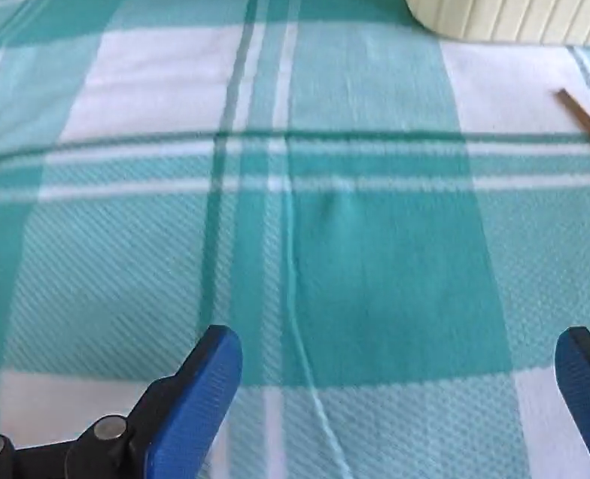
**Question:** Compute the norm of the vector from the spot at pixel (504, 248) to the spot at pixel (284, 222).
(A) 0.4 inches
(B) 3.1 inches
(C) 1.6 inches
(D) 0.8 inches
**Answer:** (B)

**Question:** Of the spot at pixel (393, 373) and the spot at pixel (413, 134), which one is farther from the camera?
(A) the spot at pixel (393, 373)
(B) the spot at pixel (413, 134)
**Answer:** (B)

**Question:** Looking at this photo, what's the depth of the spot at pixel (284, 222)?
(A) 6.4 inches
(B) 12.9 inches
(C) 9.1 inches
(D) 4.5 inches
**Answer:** (A)

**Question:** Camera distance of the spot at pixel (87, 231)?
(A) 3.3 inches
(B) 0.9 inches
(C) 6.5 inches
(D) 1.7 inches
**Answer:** (C)

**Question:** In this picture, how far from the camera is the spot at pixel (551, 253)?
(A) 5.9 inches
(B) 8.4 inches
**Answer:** (A)

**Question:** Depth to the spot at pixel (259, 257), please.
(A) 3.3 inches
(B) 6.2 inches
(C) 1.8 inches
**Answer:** (B)

